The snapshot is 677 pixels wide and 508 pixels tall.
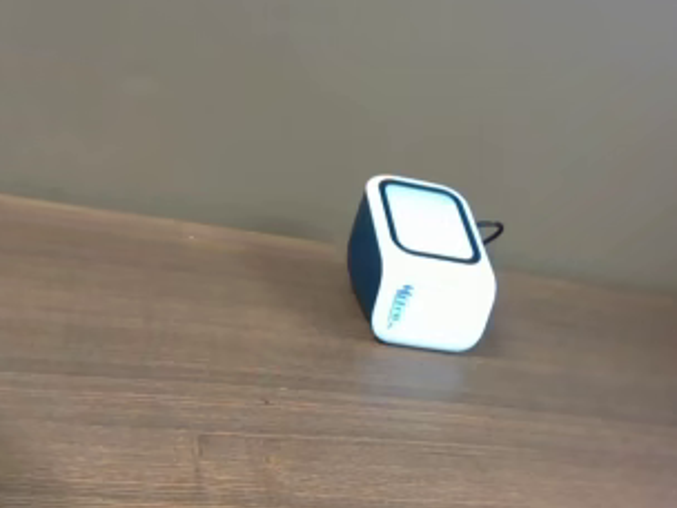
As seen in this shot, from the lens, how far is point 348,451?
0.406 meters

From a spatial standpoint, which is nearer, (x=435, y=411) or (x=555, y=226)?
(x=435, y=411)

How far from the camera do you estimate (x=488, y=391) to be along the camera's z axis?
1.683ft

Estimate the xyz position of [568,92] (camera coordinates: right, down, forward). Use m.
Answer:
(0.200, -0.141, 0.678)

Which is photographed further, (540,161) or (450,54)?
(540,161)

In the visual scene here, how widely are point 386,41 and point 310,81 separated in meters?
0.069

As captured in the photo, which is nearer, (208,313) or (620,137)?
(208,313)

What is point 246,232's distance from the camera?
2.084 feet

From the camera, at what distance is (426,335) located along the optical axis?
0.533 meters

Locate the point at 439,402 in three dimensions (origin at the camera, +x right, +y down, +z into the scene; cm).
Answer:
(6.5, 9.8, 48.2)

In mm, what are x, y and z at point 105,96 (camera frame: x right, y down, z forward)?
(-189, -127, 574)

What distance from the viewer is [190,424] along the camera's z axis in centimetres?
38.4

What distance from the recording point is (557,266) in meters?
0.764

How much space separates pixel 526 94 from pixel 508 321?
202 mm

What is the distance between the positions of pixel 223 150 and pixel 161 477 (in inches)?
13.50

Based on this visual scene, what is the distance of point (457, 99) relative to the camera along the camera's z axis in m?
0.654

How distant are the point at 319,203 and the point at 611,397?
28.8 cm

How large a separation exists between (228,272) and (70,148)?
0.173m

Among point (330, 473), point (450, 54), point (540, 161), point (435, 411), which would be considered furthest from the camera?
point (540, 161)

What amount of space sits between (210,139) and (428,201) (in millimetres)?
189

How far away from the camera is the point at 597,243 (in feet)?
2.506

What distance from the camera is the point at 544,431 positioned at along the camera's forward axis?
1.595ft

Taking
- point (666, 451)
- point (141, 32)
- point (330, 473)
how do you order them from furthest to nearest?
point (141, 32)
point (666, 451)
point (330, 473)
